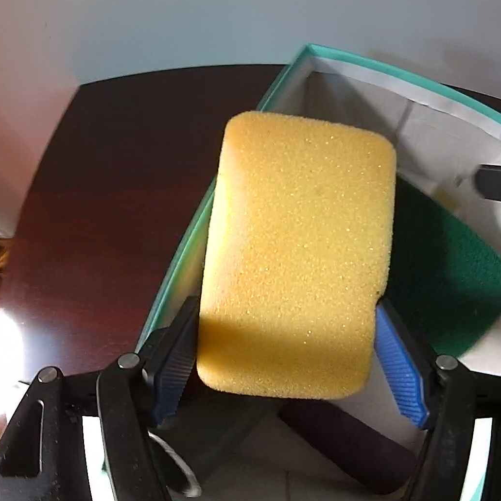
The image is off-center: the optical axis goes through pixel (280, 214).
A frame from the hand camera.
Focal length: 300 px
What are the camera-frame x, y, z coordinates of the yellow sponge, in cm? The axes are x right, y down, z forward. 0.5, 1.3, 10.9
